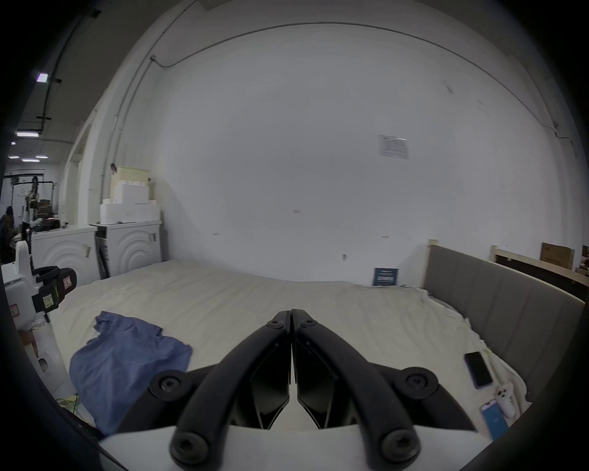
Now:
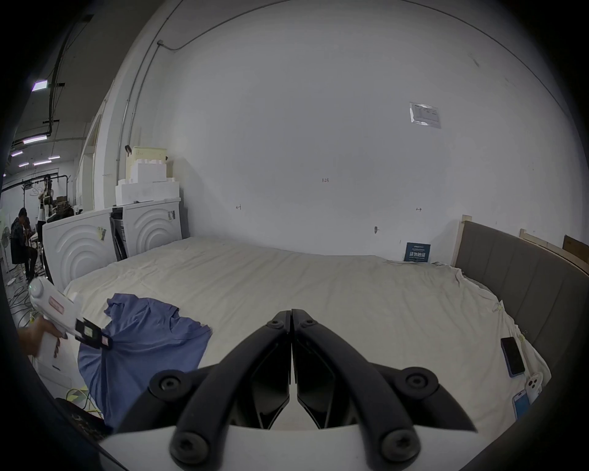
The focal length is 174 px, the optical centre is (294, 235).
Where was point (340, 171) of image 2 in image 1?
[311, 202]
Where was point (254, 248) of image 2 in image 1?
[230, 274]
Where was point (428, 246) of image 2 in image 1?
[396, 270]
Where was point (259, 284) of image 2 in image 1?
[234, 309]
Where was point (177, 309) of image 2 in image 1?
[160, 329]
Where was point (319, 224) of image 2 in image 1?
[291, 252]
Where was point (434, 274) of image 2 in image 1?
[400, 296]
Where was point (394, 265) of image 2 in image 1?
[361, 290]
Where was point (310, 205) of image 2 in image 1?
[282, 234]
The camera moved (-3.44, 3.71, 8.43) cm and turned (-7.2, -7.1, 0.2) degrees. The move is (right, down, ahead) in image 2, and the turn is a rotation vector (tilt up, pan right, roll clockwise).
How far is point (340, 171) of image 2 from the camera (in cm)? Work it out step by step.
In image 1: (311, 202)
Lens distortion: small
Corrected for the turn = (311, 202) rotated by (7.2, 7.1, -0.2) degrees = (334, 178)
Disparity in y = 178 − 171 = 7 px, too small to triangulate
Depth ≈ 100.0 cm
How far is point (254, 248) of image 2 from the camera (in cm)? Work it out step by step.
In image 1: (230, 274)
Lens distortion: small
Corrected for the turn = (230, 274) rotated by (7.2, 7.1, -0.2) degrees = (255, 251)
Disparity in y = 251 − 248 = 3 px, too small to triangulate
Depth ≈ 114.3 cm
